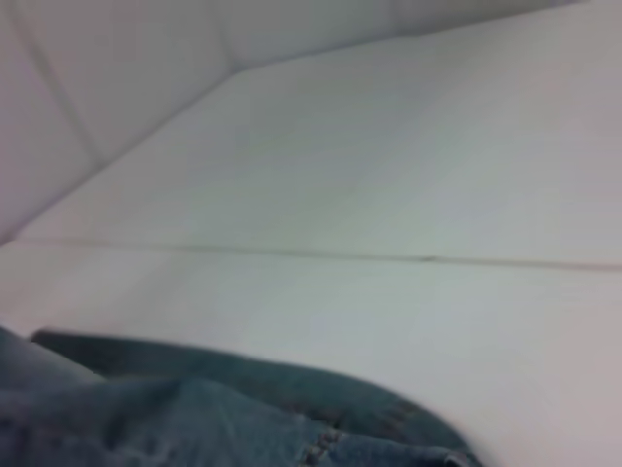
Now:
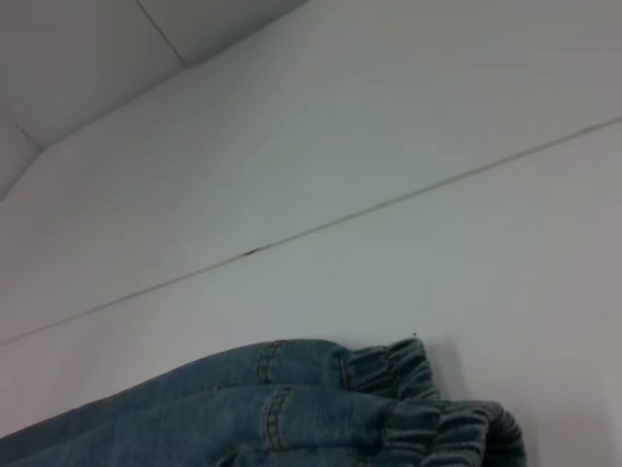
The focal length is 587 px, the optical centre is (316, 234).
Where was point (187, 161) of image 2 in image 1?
[376, 138]
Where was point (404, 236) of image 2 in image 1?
[604, 310]
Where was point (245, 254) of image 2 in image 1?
[421, 257]
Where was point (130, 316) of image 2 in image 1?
[294, 271]
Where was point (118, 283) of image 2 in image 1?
[287, 234]
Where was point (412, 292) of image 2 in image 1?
[600, 372]
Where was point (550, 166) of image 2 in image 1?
out of view
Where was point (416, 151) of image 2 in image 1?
out of view
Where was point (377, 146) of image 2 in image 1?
[592, 200]
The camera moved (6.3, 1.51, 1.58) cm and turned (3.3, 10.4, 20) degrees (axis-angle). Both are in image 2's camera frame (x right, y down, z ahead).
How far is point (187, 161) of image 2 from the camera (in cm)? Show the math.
Match in image 1: (376, 138)
Lens distortion: small
Without the rotation = (376, 138) rotated by (-3.3, -10.4, -20) degrees = (241, 175)
Parallax in x = 241 - 187 = 54 px
Pixels from centre = 241 - 316 = -75 px
Depth = (focal length × move right - pixels from centre × move ahead) / parallax = (587 × 6.3 - (-75) × 1.58) / 54 = (3698.1 - (-118.5)) / 54 = 3816.6 / 54 = 70.7 cm
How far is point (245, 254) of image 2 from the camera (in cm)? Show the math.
Match in image 1: (421, 257)
Lens distortion: small
Without the rotation = (421, 257) rotated by (-3.3, -10.4, -20) degrees = (323, 271)
Parallax in x = 323 - 245 = 78 px
Pixels from centre = 323 - 316 = 7 px
Depth = (focal length × move right - pixels from centre × move ahead) / parallax = (587 × 6.3 - 7 × 1.58) / 78 = (3698.1 - 11.06) / 78 = 3687.04 / 78 = 47.3 cm
